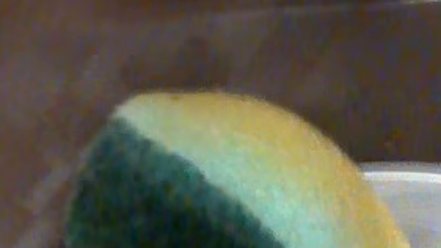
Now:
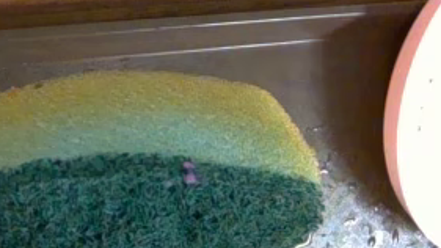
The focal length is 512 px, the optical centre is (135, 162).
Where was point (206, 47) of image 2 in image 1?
out of view
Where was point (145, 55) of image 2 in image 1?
[309, 4]
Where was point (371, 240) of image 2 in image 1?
out of view
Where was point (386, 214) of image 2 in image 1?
out of view
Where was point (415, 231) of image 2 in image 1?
out of view
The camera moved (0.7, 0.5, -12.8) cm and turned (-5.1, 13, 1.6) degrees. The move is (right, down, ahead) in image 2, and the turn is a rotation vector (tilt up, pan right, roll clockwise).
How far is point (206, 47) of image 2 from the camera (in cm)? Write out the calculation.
Match in image 1: out of view, so can't triangulate
Estimated depth ≈ 25.1 cm
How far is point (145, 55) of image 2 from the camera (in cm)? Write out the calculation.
Match in image 1: (309, 4)
Lens distortion: small
Corrected for the turn = (309, 4) rotated by (5.1, -13, -1.6) degrees = (185, -42)
Shift in y = -42 - 55 = -97 px
Pixels from centre = -42 - 162 = -204 px
Depth = (focal length × move down - pixels from centre × move ahead) / shift = (512 × 0.5 - (-204) × (-12.8)) / (-97) = (256 - 2611.2) / (-97) = -2355.2 / (-97) = 24.3 cm
